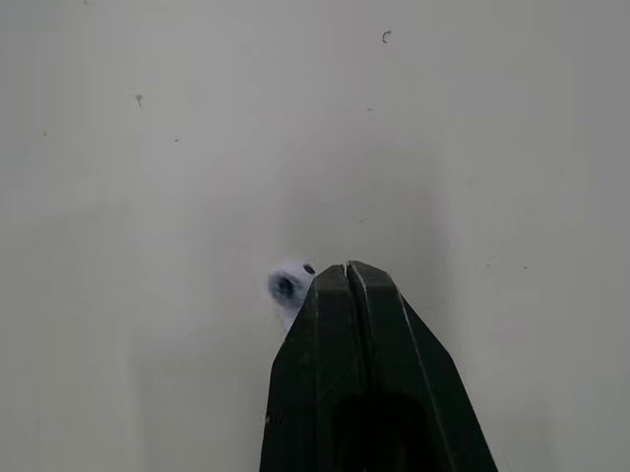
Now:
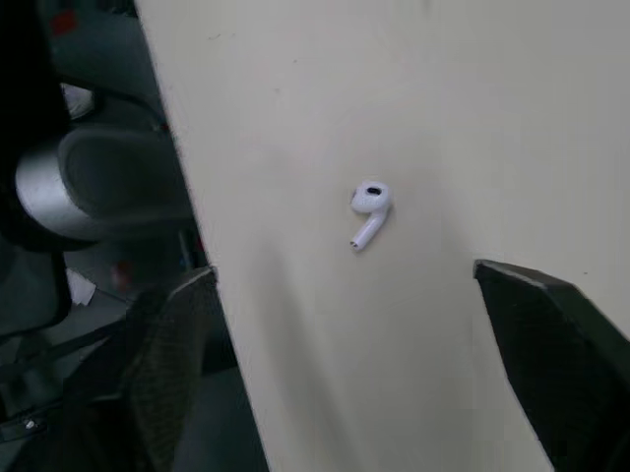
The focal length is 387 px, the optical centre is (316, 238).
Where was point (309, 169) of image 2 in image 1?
[175, 246]
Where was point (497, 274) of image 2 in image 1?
on the gripper
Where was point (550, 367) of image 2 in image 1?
on the gripper
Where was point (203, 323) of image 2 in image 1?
on the gripper
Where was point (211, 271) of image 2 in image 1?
on the gripper
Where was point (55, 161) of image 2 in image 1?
out of view
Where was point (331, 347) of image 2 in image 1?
out of view
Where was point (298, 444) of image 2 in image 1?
out of view
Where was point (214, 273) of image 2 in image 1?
on the gripper
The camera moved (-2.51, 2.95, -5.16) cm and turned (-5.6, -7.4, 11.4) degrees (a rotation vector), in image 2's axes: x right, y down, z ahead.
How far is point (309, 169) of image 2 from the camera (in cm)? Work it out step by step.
Match in image 1: (175, 246)
Lens distortion: small
Without the rotation = (175, 246) rotated by (5.6, 7.4, -11.4) degrees = (230, 231)
Parallax in x = 230 − 309 = -79 px
Pixels from centre = 230 − 316 = -86 px
Depth = (focal length × move right − pixels from centre × move ahead) ÷ parallax = (387 × (-2.51) − (-86) × (-5.16)) ÷ (-79) = (-971.37 − 443.76) ÷ (-79) = -1415.13 ÷ (-79) = 17.9 cm
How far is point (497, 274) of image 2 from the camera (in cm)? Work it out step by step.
Match in image 1: it moves with the camera, so can't triangulate
Estimated depth ≈ 9.3 cm
